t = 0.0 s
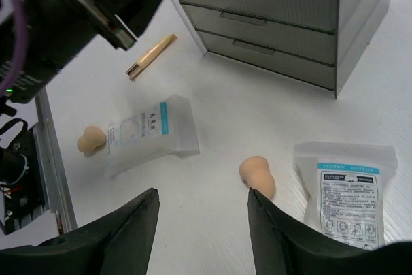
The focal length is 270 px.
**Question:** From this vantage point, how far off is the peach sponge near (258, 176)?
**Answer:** 0.327 meters

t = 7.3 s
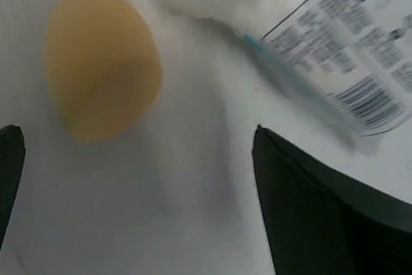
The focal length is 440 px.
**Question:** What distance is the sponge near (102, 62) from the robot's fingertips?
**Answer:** 0.039 meters

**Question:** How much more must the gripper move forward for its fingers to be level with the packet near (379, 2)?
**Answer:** 0.015 meters

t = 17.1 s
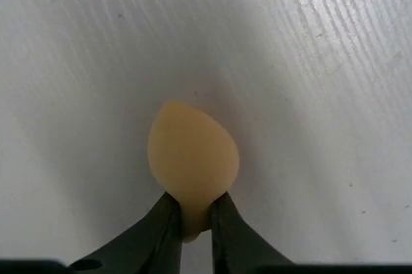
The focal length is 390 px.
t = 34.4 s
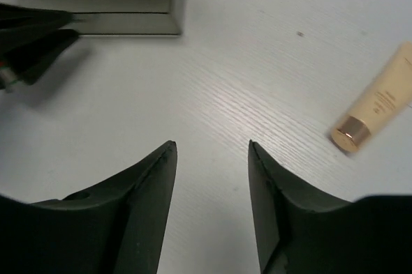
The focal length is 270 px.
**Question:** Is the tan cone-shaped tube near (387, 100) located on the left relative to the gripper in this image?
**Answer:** no

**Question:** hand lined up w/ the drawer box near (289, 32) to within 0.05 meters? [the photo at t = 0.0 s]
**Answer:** no

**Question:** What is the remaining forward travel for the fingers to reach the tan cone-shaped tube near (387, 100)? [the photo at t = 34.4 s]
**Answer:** 0.106 meters

